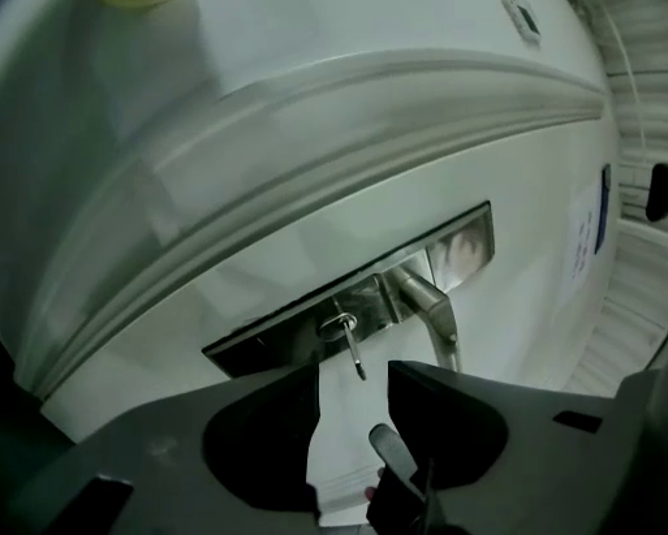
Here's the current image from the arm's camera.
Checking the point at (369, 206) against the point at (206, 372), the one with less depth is the point at (369, 206).
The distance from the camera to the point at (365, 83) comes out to 0.126 m.
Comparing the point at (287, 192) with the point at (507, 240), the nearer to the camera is the point at (287, 192).
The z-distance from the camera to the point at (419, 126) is 0.146 m.
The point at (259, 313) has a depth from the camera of 0.161 m.
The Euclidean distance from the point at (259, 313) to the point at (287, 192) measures 0.102 m.
